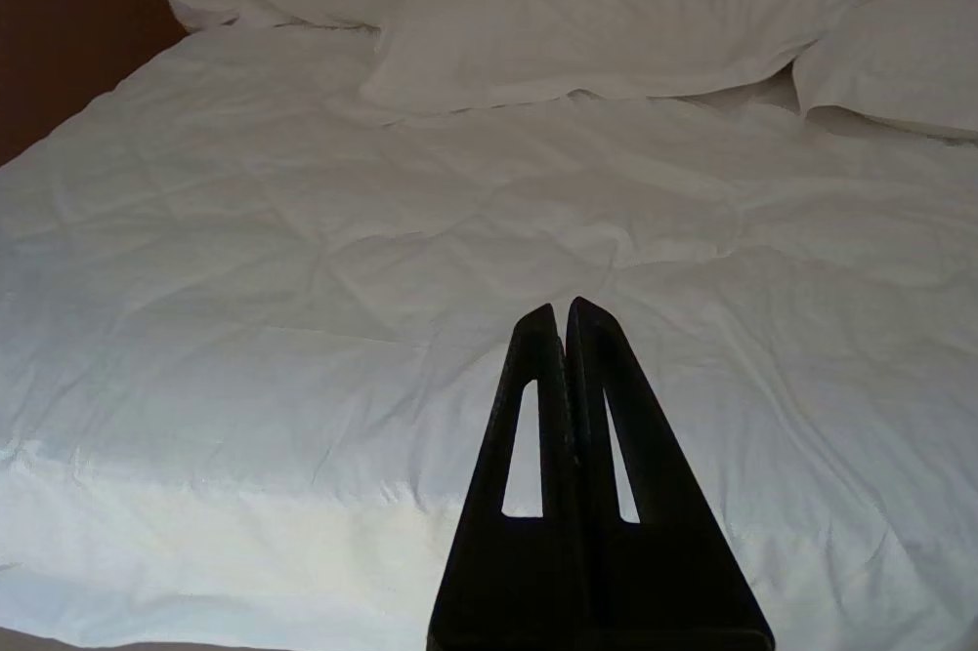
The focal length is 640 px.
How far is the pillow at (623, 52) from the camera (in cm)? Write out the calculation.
Physical size ≈ 59.5 cm
Opposite edges: (379, 52), (798, 52)
Apparent size = 798 − 379 = 419 px
Distance from the camera = focal length × physical size / apparent size = 640 × 59.5 / 419 = 90.9 cm
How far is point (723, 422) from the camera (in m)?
0.504
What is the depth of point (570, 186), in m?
0.759
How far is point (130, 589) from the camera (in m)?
0.637
